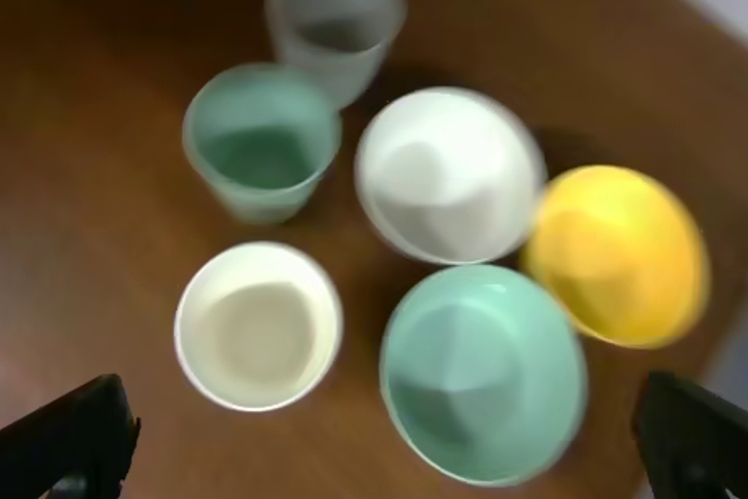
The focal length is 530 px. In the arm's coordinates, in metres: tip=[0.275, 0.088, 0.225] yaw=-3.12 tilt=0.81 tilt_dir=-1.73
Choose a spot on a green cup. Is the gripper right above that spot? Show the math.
Green cup: pixel (262, 140)
Going straight down, the gripper lands at: (314, 397)
Gap right in the picture ≈ -0.043 m
Gap up in the picture ≈ 0.158 m
Picture right, in the arm's axes = (cos(yaw), sin(yaw)) = (cos(-3.12), sin(-3.12)) = (-1.000, -0.022)
Picture up, in the arm's axes = (-sin(yaw), cos(yaw)) = (0.022, -1.000)
Move = gap right · picture right + gap up · picture up = -0.043 · (-1.000, -0.022) + 0.158 · (0.022, -1.000) = (0.046, -0.157) m
Target = tip + move = (0.275, 0.088) + (0.046, -0.157) = (0.321, -0.069) m
Length of the move = √(0.046² + (-0.157)²) = 0.164 m
Lined up (within 0.02 m)? 0.164 ≥ 0.02, so no
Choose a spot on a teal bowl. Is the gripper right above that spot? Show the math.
Teal bowl: pixel (483, 371)
Going straight down, the gripper lands at: (314, 397)
Gap right in the picture ≈ 0.107 m
Gap up in the picture ≈ 0.017 m
Picture right, in the arm's axes = (cos(yaw), sin(yaw)) = (cos(-3.12), sin(-3.12)) = (-1.000, -0.022)
Picture up, in the arm's axes = (-sin(yaw), cos(yaw)) = (0.022, -1.000)
Move = gap right · picture right + gap up · picture up = 0.107 · (-1.000, -0.022) + 0.017 · (0.022, -1.000) = (-0.107, -0.019) m
Target = tip + move = (0.275, 0.088) + (-0.107, -0.019) = (0.168, 0.069) m
Length of the move = √((-0.107)² + (-0.019)²) = 0.109 m
Lined up (within 0.02 m)? 0.109 ≥ 0.02, so no
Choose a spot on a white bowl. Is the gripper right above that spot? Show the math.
White bowl: pixel (449, 173)
Going straight down, the gripper lands at: (314, 397)
Gap right in the picture ≈ 0.089 m
Gap up in the picture ≈ 0.155 m
Picture right, in the arm's axes = (cos(yaw), sin(yaw)) = (cos(-3.12), sin(-3.12)) = (-1.000, -0.022)
Picture up, in the arm's axes = (-sin(yaw), cos(yaw)) = (0.022, -1.000)
Move = gap right · picture right + gap up · picture up = 0.089 · (-1.000, -0.022) + 0.155 · (0.022, -1.000) = (-0.086, -0.157) m
Target = tip + move = (0.275, 0.088) + (-0.086, -0.157) = (0.189, -0.069) m
Length of the move = √((-0.086)² + (-0.157)²) = 0.179 m
Lined up (within 0.02 m)? 0.179 ≥ 0.02, so no
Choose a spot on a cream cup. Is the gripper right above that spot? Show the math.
Cream cup: pixel (259, 324)
Going straight down, the gripper lands at: (314, 397)
Gap right in the picture ≈ -0.036 m
Gap up in the picture ≈ 0.043 m
Picture right, in the arm's axes = (cos(yaw), sin(yaw)) = (cos(-3.12), sin(-3.12)) = (-1.000, -0.022)
Picture up, in the arm's axes = (-sin(yaw), cos(yaw)) = (0.022, -1.000)
Move = gap right · picture right + gap up · picture up = -0.036 · (-1.000, -0.022) + 0.043 · (0.022, -1.000) = (0.037, -0.042) m
Target = tip + move = (0.275, 0.088) + (0.037, -0.042) = (0.312, 0.046) m
Length of the move = √(0.037² + (-0.042)²) = 0.056 m
Lined up (within 0.02 m)? 0.056 ≥ 0.02, so no
